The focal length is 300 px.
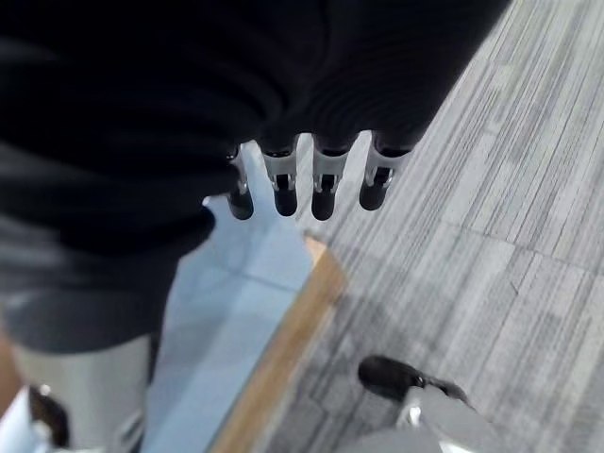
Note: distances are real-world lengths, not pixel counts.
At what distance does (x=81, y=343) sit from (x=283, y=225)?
306mm

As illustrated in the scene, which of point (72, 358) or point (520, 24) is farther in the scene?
point (520, 24)

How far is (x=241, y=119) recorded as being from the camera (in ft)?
0.206

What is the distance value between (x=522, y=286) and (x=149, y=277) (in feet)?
2.069

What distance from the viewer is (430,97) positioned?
3.03 inches

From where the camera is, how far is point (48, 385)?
0.215 feet

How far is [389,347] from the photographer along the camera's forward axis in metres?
0.545

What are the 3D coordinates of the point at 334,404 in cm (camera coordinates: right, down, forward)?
(8.5, 29.5, 54.1)

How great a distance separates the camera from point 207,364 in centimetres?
35.3

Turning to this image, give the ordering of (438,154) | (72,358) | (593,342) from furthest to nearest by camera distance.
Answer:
(438,154) → (593,342) → (72,358)

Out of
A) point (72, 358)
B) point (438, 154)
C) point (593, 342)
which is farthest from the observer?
point (438, 154)

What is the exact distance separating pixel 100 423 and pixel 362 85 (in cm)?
10.7

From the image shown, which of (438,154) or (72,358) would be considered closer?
(72,358)

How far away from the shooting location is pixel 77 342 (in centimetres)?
6.2

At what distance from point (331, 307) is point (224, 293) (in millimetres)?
335

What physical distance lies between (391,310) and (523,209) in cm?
30.7

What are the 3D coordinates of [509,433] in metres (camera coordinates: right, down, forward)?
(0.345, 0.300, 0.460)

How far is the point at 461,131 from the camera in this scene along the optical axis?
652mm

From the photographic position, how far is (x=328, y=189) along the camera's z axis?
0.183 metres

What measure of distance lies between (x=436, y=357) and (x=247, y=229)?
0.428 metres

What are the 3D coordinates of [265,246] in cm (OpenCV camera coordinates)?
(-2.5, 0.7, 34.5)

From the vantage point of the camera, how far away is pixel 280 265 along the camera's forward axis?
0.398m

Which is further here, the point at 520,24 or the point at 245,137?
the point at 520,24
